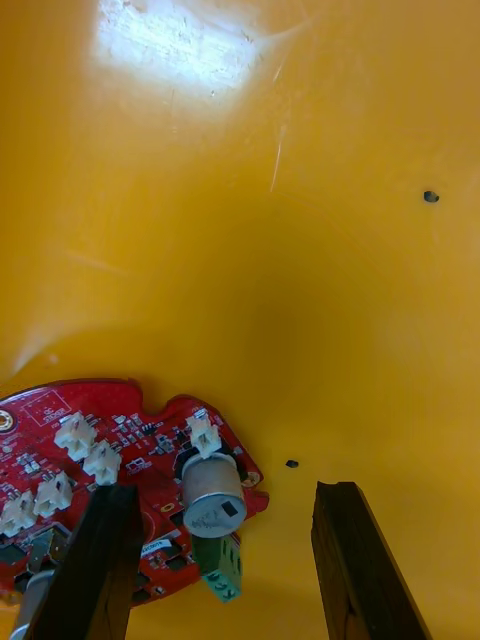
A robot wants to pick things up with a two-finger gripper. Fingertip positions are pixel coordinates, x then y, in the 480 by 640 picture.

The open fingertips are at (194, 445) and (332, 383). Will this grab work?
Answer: No

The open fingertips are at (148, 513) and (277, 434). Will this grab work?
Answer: Yes

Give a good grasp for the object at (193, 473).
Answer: [[138, 494], [269, 439]]

